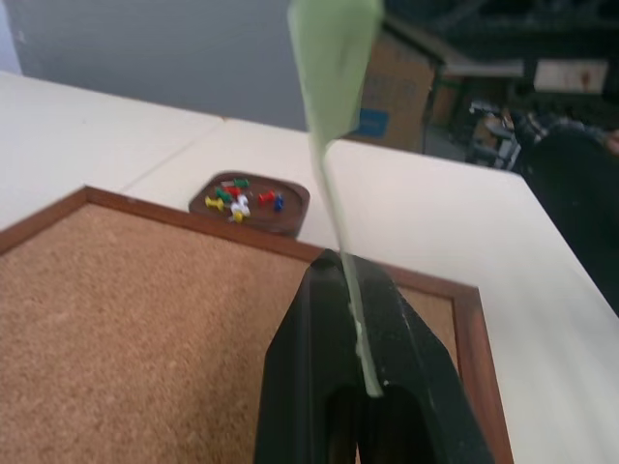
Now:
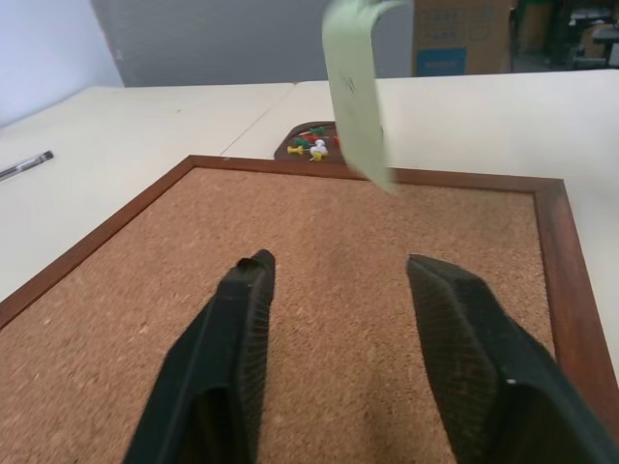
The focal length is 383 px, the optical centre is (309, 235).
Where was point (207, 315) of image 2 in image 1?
on the gripper
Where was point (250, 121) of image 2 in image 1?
[168, 153]
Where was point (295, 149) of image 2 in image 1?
[214, 202]
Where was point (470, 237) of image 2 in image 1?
hidden
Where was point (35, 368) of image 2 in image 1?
out of view
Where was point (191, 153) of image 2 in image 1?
[88, 183]
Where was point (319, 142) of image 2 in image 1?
[242, 199]
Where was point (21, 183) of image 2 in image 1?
out of view
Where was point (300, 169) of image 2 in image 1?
[217, 230]
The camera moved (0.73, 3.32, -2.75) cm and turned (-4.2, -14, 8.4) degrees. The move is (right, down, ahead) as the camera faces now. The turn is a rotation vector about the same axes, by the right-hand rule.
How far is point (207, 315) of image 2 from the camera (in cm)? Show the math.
In image 1: it moves with the camera, so can't triangulate
Estimated depth ≈ 7.5 cm
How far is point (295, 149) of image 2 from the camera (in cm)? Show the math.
In image 1: (214, 202)
Lens distortion: small
Corrected for the turn = (214, 202) rotated by (4.2, 14, -8.4) degrees = (303, 182)
Disparity in y = 182 − 149 = 33 px
Pixels from centre = 182 − 235 = -53 px
Depth = (focal length × move down − pixels from centre × move ahead) / disparity = (383 × 3.32 − (-53) × (-2.75)) / 33 = (1271.56 − 145.75) / 33 = 1125.81 / 33 = 34.1 cm
